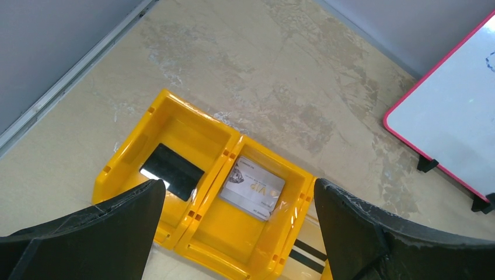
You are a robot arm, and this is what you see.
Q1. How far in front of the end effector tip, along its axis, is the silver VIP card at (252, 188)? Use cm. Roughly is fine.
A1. Looks like 13 cm.

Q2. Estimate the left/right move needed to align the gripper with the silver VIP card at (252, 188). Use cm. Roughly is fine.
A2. 1 cm right to line up with the silver VIP card at (252, 188).

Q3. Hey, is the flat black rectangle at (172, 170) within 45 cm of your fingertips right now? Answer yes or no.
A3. Yes

